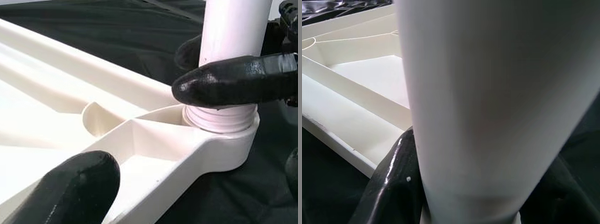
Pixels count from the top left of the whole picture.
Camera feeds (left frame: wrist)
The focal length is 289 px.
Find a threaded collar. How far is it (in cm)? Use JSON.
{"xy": [219, 117], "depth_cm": 16.9}
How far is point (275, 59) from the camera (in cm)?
14.0
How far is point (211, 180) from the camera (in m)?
0.191
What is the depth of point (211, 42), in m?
0.158
